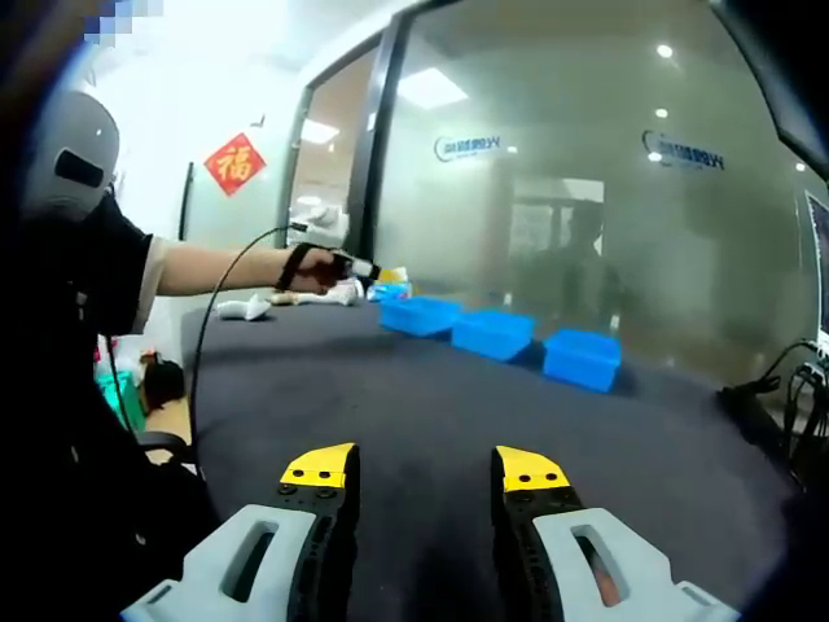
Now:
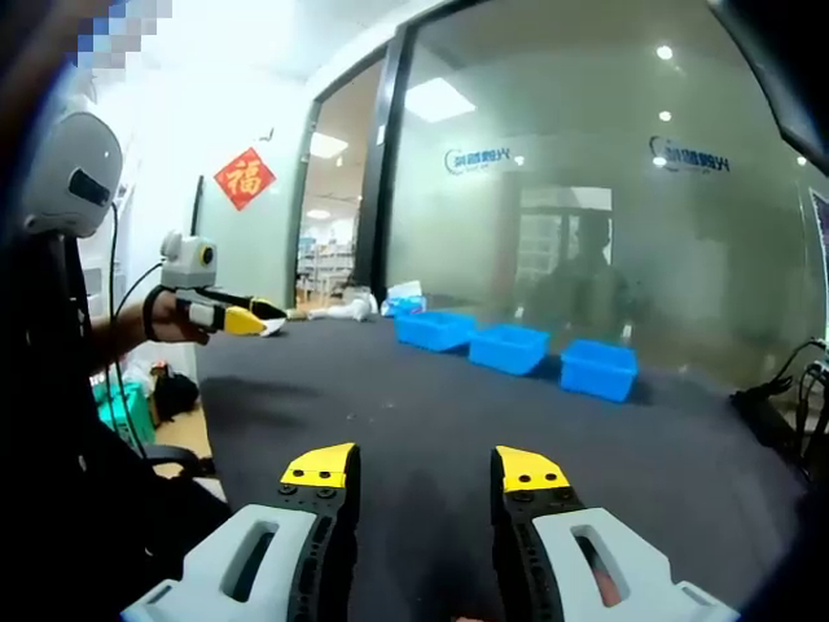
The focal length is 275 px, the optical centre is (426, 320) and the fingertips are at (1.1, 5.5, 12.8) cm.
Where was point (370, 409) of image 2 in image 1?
[354, 395]
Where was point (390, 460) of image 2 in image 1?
[382, 452]
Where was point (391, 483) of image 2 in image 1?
[385, 478]
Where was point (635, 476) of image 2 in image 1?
[619, 468]
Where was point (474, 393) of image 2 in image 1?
[457, 379]
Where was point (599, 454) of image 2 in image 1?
[582, 444]
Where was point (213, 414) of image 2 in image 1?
[197, 401]
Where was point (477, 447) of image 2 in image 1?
[468, 438]
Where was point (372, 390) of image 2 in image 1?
[355, 376]
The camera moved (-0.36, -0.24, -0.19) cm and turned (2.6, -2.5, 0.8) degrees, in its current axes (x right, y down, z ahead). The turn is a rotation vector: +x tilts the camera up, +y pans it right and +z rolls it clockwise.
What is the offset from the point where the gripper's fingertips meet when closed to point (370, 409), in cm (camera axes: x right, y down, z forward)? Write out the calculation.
Same point in image 1: (354, 395)
Lens distortion: small
Without the rotation = (354, 395) rotated by (-2.6, 2.5, -0.8) degrees = (367, 409)
Parallax in x = 367 - 370 = -3 px, too small to triangulate
Estimated depth ≈ 29.1 cm
Right of the camera ≈ -6.3 cm
Down from the camera ≈ 9.9 cm
Offset = (right, down, depth) - fingertips = (-6.3, 9.9, 29.1) - (1.1, 5.5, 12.8) = (-7.4, 4.4, 16.3) cm
Is that point where the fingertips would close? no
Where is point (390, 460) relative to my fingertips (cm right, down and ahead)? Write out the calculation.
Same point in image 1: (382, 452)
Lens distortion: small
Without the rotation = (382, 452) rotated by (-2.6, 2.5, -0.8) degrees = (395, 467)
Parallax in y = 467 - 460 = 7 px, too small to triangulate
Estimated depth ≈ 20.5 cm
Right of the camera ≈ -3.0 cm
Down from the camera ≈ 11.6 cm
Offset = (right, down, depth) - fingertips = (-3.0, 11.6, 20.5) - (1.1, 5.5, 12.8) = (-4.1, 6.1, 7.7) cm
Is that point where the fingertips would close? no
